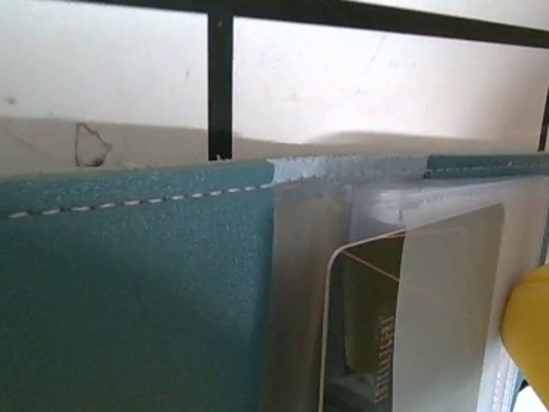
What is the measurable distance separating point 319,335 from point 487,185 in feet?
0.157

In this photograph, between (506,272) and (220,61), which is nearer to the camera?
(220,61)

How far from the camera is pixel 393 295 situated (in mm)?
91

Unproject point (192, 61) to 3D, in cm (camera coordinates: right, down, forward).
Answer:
(-1.0, -1.8, 7.6)

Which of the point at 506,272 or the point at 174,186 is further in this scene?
the point at 506,272

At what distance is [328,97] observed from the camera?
9.3 centimetres

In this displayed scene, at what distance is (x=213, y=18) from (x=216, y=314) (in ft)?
0.122

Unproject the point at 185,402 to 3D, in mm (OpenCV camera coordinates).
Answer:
(-11, 25, 74)

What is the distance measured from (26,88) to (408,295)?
0.062 metres

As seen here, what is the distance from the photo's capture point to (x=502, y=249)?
0.120 meters

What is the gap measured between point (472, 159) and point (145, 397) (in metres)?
0.080

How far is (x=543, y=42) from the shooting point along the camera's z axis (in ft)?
0.445

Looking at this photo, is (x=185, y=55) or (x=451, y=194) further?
(x=451, y=194)

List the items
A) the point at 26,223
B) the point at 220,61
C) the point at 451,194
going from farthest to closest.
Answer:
1. the point at 451,194
2. the point at 220,61
3. the point at 26,223

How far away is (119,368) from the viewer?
6.7 centimetres

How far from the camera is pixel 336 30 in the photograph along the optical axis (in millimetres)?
91

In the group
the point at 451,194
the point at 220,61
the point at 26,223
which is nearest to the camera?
the point at 26,223

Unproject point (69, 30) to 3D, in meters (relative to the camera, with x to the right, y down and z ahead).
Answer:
(-0.022, -0.018, 0.065)

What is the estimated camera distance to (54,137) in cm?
6.6

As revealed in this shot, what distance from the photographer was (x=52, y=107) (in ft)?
0.215

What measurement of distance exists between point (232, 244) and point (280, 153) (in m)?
0.019

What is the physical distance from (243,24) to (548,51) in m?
0.091

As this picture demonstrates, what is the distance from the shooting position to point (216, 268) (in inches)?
2.91
